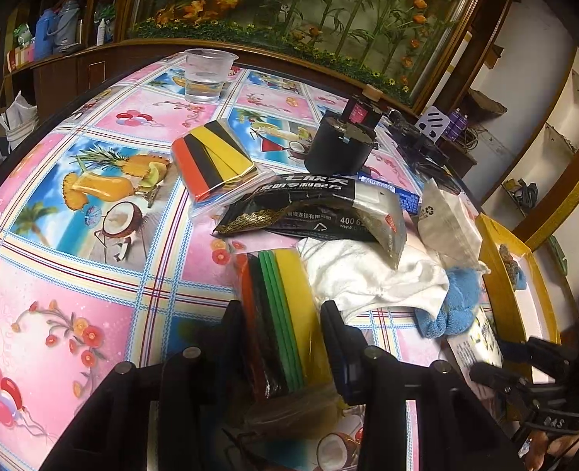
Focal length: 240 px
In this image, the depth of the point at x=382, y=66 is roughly 1090 mm.
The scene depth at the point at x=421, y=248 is 161 mm.
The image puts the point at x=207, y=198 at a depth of 162 mm.
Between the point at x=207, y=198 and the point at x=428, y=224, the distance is 160 mm.
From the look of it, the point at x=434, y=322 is 146 mm from the camera.
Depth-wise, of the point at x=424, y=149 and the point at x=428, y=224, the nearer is the point at x=428, y=224.
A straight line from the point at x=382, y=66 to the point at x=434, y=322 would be 1509 mm long.
